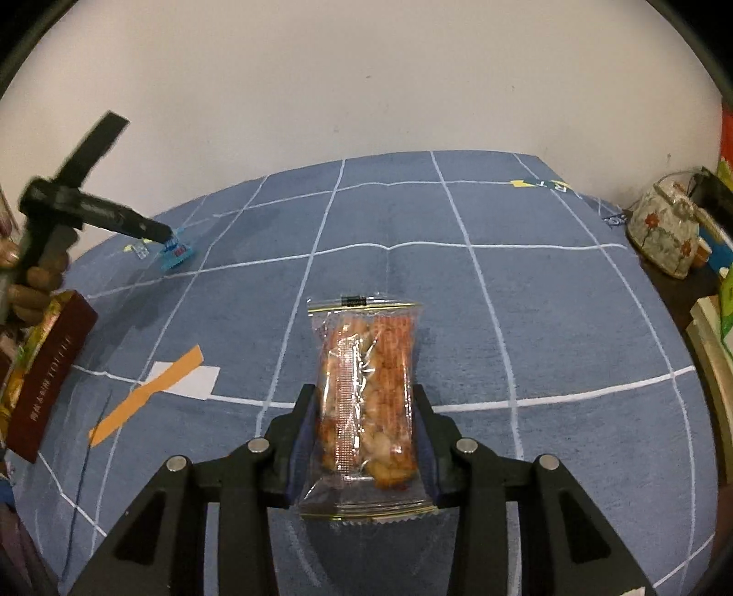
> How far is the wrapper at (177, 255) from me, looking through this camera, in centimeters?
26.0
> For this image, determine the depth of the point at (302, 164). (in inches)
15.0
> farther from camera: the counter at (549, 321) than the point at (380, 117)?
no
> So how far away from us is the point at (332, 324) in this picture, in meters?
0.126
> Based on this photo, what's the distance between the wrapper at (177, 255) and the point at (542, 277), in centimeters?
34.6
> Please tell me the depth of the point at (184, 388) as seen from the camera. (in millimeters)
154
